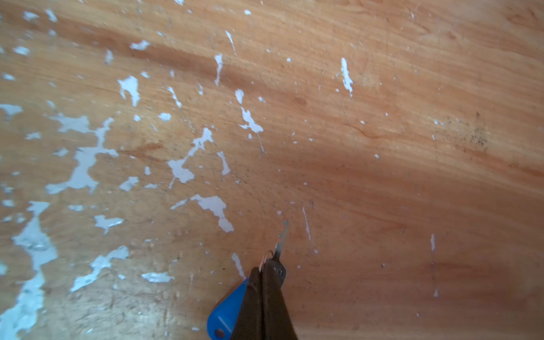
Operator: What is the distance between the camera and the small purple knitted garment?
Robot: This photo doesn't show any small purple knitted garment.
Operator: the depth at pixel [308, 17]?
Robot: Roughly 165 millimetres from the viewpoint.
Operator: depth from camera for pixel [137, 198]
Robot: 115 millimetres from the camera.
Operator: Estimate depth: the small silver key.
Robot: The depth is 133 millimetres.
